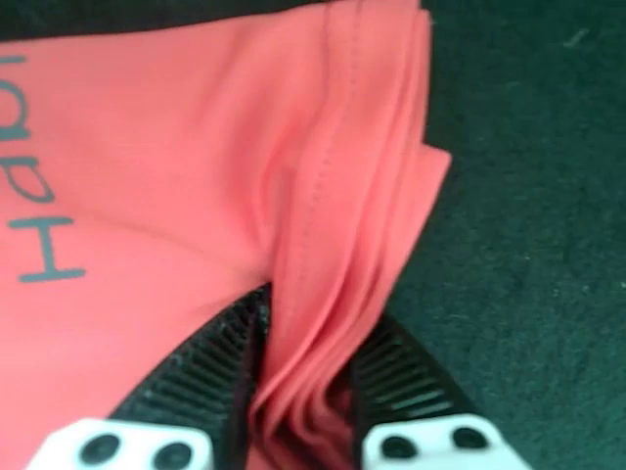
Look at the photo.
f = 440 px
Query: How far into the scene is the red shirt at pixel (148, 196), counting from the camera? (in inches)
Result: 4.7 inches.
Query: Work out how far point (491, 341) is from the camera's viewpoint. (in inches)
Result: 5.1 inches.
Query: Please determine how far apart the red shirt at pixel (148, 196) and point (116, 378) are. (in inches)
Result: 2.0 inches.
Query: what is distance of point (116, 378) to the camera
(in inches)
Result: 4.8 inches.
Query: What's the camera depth reading for point (86, 387)? (in inches)
Result: 4.8 inches.
Query: Checking: how far is point (159, 128) from my camera right now? (in inches)
Result: 4.6 inches.
Query: How far away from the viewer does point (452, 419) sit? (in inches)
Result: 3.2 inches.
Query: Depth of point (620, 387) from the viewer? (in inches)
Result: 5.2 inches.
